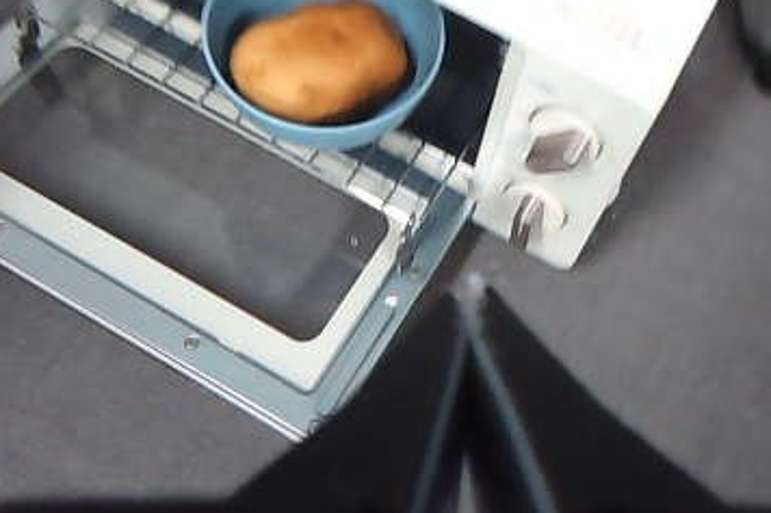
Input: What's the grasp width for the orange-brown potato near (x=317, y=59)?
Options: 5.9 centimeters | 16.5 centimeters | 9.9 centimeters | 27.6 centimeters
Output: 5.9 centimeters
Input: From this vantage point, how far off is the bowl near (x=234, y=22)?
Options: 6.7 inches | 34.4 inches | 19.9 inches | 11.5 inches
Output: 19.9 inches
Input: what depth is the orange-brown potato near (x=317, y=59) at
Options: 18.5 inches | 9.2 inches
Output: 18.5 inches
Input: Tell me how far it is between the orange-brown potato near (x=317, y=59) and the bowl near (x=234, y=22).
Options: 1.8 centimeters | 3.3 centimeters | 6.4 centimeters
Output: 6.4 centimeters
